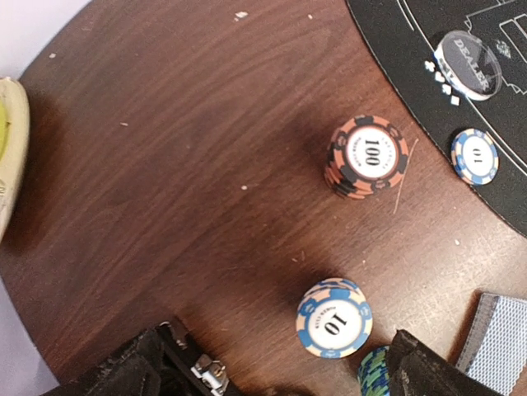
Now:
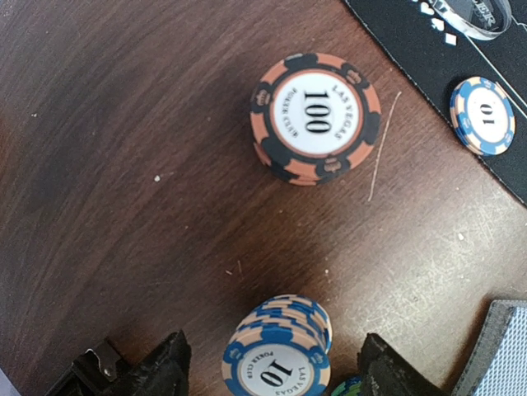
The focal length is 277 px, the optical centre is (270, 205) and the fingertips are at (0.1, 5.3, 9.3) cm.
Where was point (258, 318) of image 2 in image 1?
[322, 286]
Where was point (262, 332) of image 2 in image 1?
[330, 291]
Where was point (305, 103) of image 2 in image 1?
[365, 146]
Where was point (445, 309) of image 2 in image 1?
[446, 296]
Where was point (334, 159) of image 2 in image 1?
[381, 181]
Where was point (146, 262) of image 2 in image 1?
[227, 251]
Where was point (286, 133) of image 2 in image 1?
[354, 163]
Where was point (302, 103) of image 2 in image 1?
[364, 146]
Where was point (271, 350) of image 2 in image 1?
[335, 305]
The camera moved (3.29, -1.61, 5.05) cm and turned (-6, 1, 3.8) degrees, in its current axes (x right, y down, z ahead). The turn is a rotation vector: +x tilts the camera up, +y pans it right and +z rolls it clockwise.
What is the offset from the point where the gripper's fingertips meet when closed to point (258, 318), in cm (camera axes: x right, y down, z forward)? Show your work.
Match in image 1: (322, 286)
Lens distortion: small
Without the rotation = (322, 286) rotated by (6, -1, -3.8) degrees = (320, 252)
Shift in y = 252 - 318 = -66 px
Pixels from centre = 252 - 205 = 47 px
Depth = (focal length * move down - pixels from centre * move ahead) / shift = (277 * (-1.61) - 47 * 5.05) / (-66) = (-445.97 - 237.35) / (-66) = -683.32 / (-66) = 10.4 cm
Right of the camera: about -0.5 cm
Down from the camera: about 4.4 cm
From the fingertips = (right, down, depth) - fingertips = (-0.5, 4.4, 10.4) - (0.1, 5.3, 9.3) = (-0.6, -0.9, 1.1) cm
If I closed now, would that point be between the fingertips? maybe
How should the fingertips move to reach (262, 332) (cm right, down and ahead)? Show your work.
Match in image 1: (330, 291)
Lens distortion: small
Without the rotation = (330, 291) rotated by (6, -1, -3.8) degrees = (328, 256)
Shift in y = 256 - 332 = -76 px
Pixels from centre = 256 - 205 = 51 px
Depth = (focal length * move down - pixels from centre * move ahead) / shift = (277 * (-1.61) - 51 * 5.05) / (-76) = (-445.97 - 257.55) / (-76) = -703.52 / (-76) = 9.3 cm
Right of the camera: about -0.3 cm
Down from the camera: about 4.5 cm
From the fingertips = (right, down, depth) - fingertips = (-0.3, 4.5, 9.3) - (0.1, 5.3, 9.3) = (-0.4, -0.8, 0.0) cm
If I closed now, would that point be between the fingertips? yes
